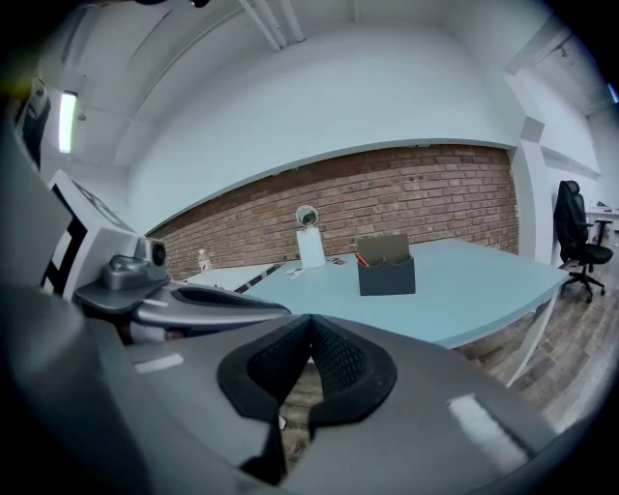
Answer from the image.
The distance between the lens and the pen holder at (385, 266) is 36.9 cm.
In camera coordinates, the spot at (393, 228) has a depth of 87.0 cm.
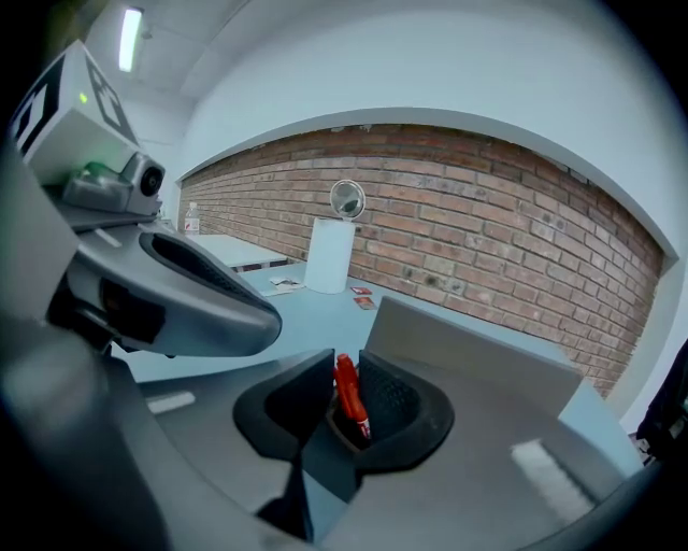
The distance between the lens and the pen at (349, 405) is 9.6 cm.
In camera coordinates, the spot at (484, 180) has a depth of 41.6 cm.
